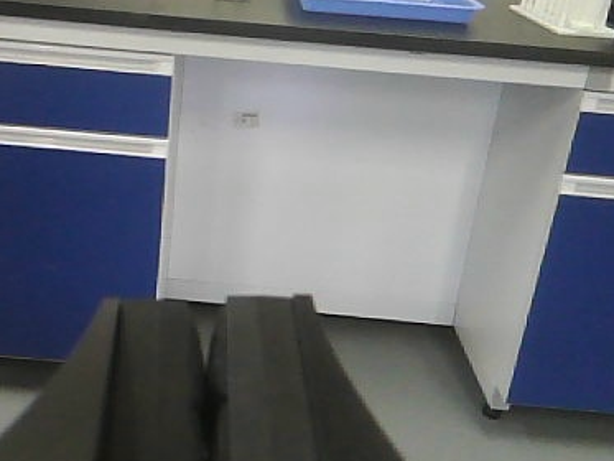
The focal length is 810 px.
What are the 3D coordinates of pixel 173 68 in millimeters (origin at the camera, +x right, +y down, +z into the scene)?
(-215, -263, 1287)

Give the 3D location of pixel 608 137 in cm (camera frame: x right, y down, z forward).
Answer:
(48.8, -15.6, 139.2)

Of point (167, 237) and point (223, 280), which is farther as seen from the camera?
point (223, 280)

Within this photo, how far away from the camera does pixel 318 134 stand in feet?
5.670

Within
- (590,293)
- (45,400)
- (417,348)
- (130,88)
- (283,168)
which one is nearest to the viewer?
(45,400)

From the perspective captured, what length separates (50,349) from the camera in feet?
4.895

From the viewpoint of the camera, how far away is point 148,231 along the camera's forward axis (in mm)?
1410

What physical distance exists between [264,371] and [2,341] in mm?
1506

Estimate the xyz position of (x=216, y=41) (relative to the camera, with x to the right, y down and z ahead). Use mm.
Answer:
(-142, -299, 1259)

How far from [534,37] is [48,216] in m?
0.873

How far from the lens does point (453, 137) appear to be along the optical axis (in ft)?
5.753

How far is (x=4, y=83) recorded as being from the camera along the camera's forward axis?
50.13 inches

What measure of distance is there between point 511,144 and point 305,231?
473 mm

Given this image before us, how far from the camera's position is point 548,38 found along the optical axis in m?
1.360

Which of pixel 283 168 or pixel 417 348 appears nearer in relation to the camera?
pixel 283 168

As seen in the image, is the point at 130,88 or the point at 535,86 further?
the point at 535,86

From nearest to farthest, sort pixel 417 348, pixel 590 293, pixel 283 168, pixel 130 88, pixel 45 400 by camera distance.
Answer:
pixel 45 400 → pixel 130 88 → pixel 590 293 → pixel 283 168 → pixel 417 348

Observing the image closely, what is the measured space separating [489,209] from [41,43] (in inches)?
38.33

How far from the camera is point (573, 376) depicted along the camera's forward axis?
1.594 meters

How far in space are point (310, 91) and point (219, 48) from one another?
1.472ft

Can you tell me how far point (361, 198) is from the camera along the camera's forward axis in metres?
1.800

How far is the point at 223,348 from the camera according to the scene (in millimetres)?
96

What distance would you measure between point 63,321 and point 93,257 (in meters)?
0.145
